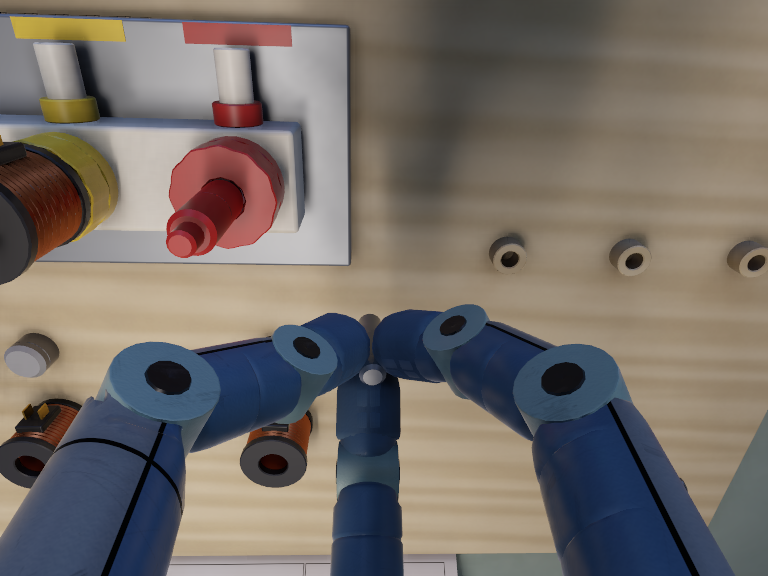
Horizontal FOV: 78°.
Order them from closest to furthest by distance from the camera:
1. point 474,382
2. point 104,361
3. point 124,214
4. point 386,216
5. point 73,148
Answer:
1. point 474,382
2. point 73,148
3. point 124,214
4. point 386,216
5. point 104,361

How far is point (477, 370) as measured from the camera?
95 mm

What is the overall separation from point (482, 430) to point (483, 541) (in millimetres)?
105

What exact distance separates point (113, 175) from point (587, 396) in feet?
0.577

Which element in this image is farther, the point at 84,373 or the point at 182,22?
the point at 84,373

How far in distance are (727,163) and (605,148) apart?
58mm

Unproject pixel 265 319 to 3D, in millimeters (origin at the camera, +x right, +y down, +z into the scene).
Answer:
(-62, 16, 247)

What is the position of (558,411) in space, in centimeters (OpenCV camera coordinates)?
(2.7, 1.9, 7.5)

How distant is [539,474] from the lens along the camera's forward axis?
0.074 metres

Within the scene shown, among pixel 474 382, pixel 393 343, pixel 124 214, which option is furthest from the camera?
pixel 124 214

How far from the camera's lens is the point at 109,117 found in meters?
0.188

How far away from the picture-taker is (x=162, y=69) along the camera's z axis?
0.184 m

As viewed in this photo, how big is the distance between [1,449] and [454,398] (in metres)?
0.237

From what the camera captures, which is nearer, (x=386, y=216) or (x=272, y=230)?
(x=272, y=230)

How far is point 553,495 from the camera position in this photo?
66mm

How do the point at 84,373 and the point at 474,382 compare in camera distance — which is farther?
the point at 84,373

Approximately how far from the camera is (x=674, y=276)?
0.795ft

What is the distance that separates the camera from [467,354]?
99 mm

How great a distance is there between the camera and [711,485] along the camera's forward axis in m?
0.315

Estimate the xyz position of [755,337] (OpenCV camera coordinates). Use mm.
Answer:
(204, 27, 261)

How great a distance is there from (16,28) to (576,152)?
227 mm

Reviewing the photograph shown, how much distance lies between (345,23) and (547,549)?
13.96 inches

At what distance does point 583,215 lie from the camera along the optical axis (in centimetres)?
22.6
